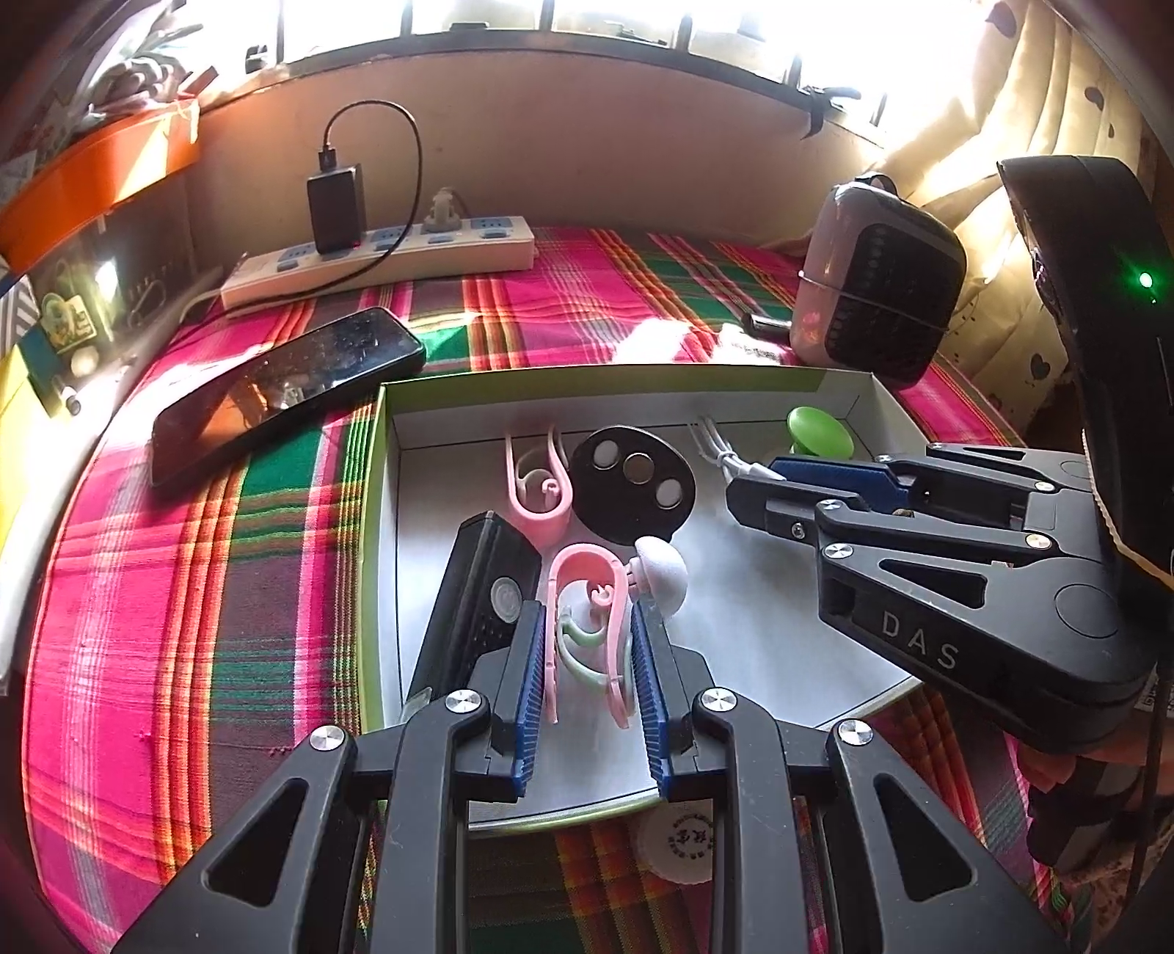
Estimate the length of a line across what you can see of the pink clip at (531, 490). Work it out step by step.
Real size ≈ 2.1 cm
Endpoints: (507, 494), (570, 486)
Size in the image = √((570 - 507)² + (494 - 486)²) = 64 px
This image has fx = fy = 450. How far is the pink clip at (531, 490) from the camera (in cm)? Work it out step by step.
Distance from the camera = focal length · real size / size in the image = 450 · 2.1 / 64 = 14.8 cm
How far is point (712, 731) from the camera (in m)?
0.07
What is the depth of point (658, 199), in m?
0.41
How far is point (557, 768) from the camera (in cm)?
11.0
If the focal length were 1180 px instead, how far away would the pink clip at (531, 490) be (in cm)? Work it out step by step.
Distance from the camera = focal length · real size / size in the image = 1180 · 2.1 / 64 = 38.7 cm
